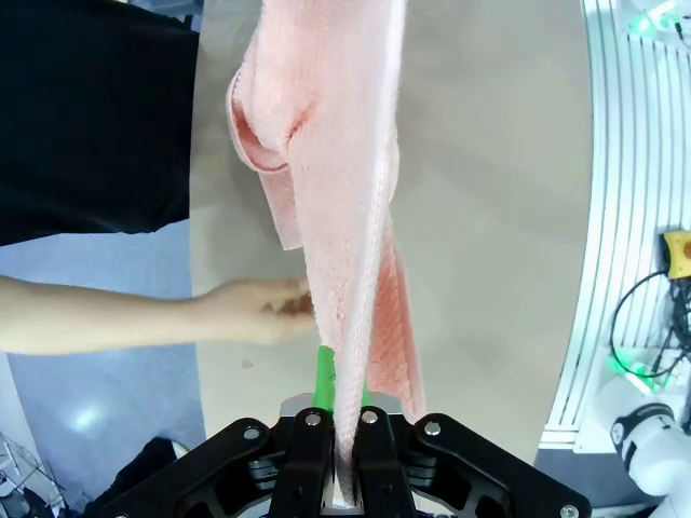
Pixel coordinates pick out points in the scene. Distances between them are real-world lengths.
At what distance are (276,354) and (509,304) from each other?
0.362 m

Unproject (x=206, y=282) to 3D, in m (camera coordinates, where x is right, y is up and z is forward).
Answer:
(-0.227, -0.028, 0.621)

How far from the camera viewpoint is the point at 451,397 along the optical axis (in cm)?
55.6

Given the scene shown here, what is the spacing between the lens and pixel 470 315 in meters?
0.528

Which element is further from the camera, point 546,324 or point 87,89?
point 546,324

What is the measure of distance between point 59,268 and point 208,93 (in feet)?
6.651

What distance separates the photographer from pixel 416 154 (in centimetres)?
50.6

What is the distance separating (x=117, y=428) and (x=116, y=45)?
2.371 m

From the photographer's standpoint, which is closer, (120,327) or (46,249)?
(120,327)

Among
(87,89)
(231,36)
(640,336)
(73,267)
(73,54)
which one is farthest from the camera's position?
(73,267)

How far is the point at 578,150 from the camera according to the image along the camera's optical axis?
45.0 centimetres

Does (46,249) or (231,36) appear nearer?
(231,36)

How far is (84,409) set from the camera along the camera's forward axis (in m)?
2.095

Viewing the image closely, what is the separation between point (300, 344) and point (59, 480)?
11.720 feet

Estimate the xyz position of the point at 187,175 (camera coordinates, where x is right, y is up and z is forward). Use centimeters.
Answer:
(-26.7, 15.3, 61.9)

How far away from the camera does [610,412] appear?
568 mm

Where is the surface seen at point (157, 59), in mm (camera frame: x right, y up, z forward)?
(-287, 315, 496)

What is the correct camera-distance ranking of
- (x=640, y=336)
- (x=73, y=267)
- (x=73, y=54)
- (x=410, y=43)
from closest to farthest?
(x=73, y=54), (x=410, y=43), (x=640, y=336), (x=73, y=267)

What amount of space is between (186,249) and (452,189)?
1415 millimetres

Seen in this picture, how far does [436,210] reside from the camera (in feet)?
1.685

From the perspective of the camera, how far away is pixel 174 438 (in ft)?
6.231

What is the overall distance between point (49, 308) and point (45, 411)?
2.952 metres

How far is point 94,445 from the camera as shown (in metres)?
2.147
